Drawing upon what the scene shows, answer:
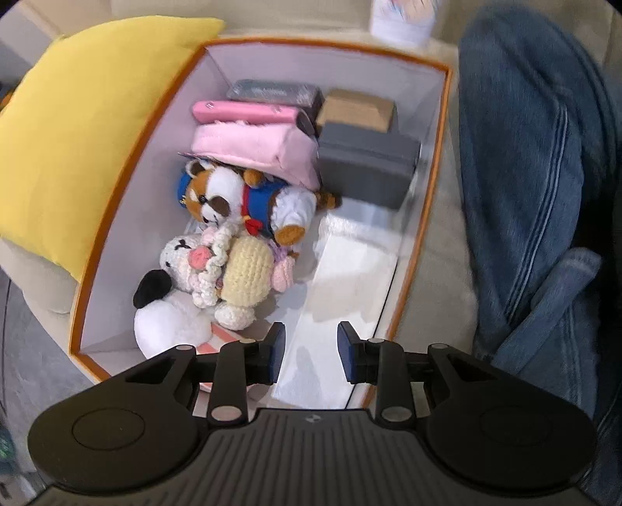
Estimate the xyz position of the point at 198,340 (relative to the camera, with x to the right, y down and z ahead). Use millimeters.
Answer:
(-81, 56, 187)

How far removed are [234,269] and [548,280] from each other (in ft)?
0.802

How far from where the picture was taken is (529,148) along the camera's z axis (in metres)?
0.163

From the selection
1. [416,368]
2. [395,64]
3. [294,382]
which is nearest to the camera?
[416,368]

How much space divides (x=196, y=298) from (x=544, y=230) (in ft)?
0.920

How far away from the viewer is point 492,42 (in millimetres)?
151

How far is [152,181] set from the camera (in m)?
0.199

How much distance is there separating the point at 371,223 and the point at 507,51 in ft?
0.647

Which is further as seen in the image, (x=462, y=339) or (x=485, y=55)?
(x=462, y=339)

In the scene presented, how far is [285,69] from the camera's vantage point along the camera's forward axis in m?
0.206

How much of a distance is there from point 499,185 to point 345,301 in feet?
0.549

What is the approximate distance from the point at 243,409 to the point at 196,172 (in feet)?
0.673

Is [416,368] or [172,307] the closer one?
[416,368]

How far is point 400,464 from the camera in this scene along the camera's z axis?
0.044 metres

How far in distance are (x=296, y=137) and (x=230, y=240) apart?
8.3 centimetres

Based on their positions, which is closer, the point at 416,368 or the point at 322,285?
the point at 416,368

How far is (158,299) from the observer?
194 mm

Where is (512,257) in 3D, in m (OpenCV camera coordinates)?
(0.172, -0.003, 0.206)

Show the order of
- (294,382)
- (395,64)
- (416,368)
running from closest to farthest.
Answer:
(416,368) → (395,64) → (294,382)

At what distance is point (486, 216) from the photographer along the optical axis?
229 mm

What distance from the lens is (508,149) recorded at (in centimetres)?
18.2

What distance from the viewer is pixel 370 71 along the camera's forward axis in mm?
180

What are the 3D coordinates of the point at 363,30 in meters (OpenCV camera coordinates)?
(0.068, -0.311, 0.298)
